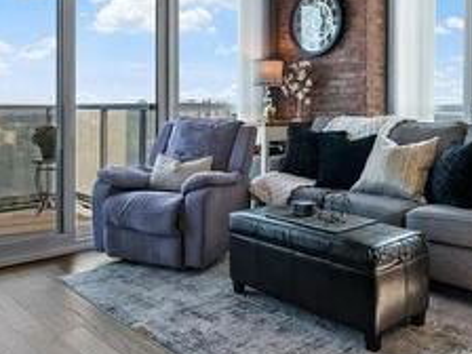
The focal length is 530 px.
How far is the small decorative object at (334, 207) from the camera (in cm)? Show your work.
Endpoints: (332, 191), (332, 224)
Physical size ≈ 20.3 cm
Size in the image = 224 - 191 = 33 px
Distance from the camera = focal length · physical size / size in the image = 530 · 20.3 / 33 = 326.0 cm
